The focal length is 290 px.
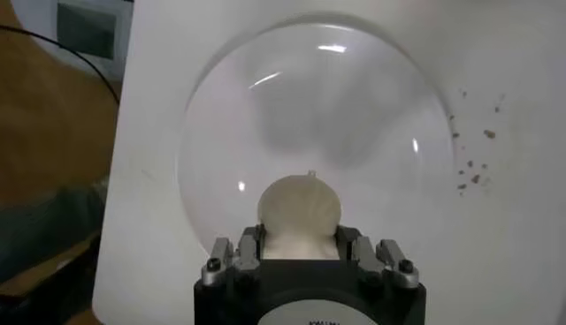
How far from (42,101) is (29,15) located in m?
0.36

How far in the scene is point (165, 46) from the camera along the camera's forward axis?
340 mm

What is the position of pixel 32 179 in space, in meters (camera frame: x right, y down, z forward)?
(-0.985, 0.053, 1.126)

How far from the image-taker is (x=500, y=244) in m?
0.36

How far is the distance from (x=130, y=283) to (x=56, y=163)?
1.03 meters

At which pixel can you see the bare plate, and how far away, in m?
[354,132], 0.342 m

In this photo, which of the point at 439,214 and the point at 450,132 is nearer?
the point at 450,132

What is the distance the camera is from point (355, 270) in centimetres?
15.7

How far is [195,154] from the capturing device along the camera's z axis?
1.084 ft

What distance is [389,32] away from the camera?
336mm

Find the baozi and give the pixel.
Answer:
[299, 215]

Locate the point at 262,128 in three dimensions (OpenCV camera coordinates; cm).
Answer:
(-2.8, -4.3, 34.0)

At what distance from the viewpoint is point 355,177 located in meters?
0.35

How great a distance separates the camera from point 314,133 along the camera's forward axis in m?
0.34

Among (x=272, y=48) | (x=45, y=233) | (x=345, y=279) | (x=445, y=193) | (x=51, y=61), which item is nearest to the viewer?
(x=345, y=279)

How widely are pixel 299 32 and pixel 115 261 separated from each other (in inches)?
13.93

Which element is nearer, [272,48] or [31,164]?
[272,48]

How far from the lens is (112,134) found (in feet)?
3.59

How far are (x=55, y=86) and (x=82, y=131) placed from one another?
0.18 meters
